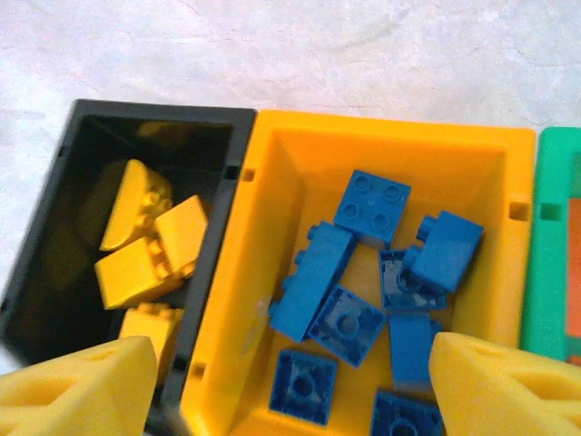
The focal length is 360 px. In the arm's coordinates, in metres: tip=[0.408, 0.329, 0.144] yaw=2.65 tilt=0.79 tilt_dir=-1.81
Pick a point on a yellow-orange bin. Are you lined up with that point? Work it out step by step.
Yellow-orange bin: pixel (470, 172)
Where the gripper would land if it went straight down: (341, 340)
Gap right in the picture ≈ 0.067 m
Gap up in the picture ≈ 0.073 m
Picture right, in the arm's axes = (cos(yaw), sin(yaw)) = (cos(2.65), sin(2.65)) = (-0.882, 0.472)
Picture up, in the arm's axes = (-sin(yaw), cos(yaw)) = (-0.472, -0.882)
Move = gap right · picture right + gap up · picture up = 0.067 · (-0.882, 0.472) + 0.073 · (-0.472, -0.882) = (-0.094, -0.033) m
Target = tip + move = (0.408, 0.329) + (-0.094, -0.033) = (0.314, 0.296) m
Distance to move = √((-0.094)² + (-0.033)²) = 0.100 m
Lined up (within 0.02 m)? 0.100 ≥ 0.02, so no
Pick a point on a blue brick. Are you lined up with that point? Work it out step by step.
Blue brick: pixel (369, 211)
Where the gripper would land if it went straight down: (341, 340)
Gap right in the picture ≈ 0.021 m
Gap up in the picture ≈ 0.065 m
Picture right, in the arm's axes = (cos(yaw), sin(yaw)) = (cos(2.65), sin(2.65)) = (-0.882, 0.472)
Picture up, in the arm's axes = (-sin(yaw), cos(yaw)) = (-0.472, -0.882)
Move = gap right · picture right + gap up · picture up = 0.021 · (-0.882, 0.472) + 0.065 · (-0.472, -0.882) = (-0.049, -0.047) m
Target = tip + move = (0.408, 0.329) + (-0.049, -0.047) = (0.359, 0.282) m
Distance to move = √((-0.049)² + (-0.047)²) = 0.068 m
Lined up (within 0.02 m)? 0.068 ≥ 0.02, so no
